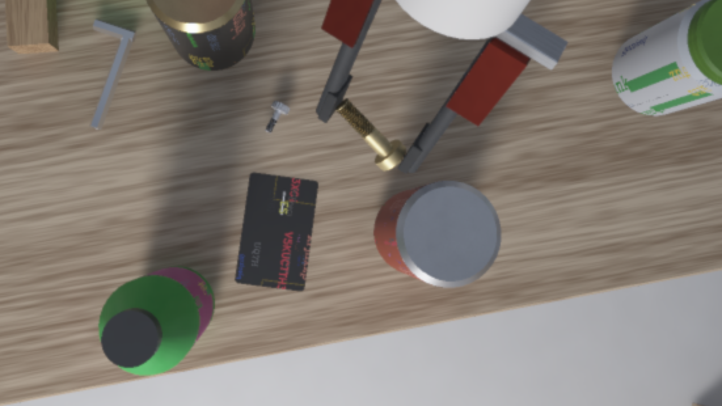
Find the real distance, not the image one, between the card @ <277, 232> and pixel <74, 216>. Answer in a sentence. They're about 15 cm apart.
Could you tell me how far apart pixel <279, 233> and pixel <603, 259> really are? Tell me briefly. Around 26 cm.
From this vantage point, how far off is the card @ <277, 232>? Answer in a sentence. The depth is 56 cm.
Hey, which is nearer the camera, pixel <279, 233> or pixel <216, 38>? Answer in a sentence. The closer one is pixel <216, 38>.
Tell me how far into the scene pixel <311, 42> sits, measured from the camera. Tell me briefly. About 57 cm.
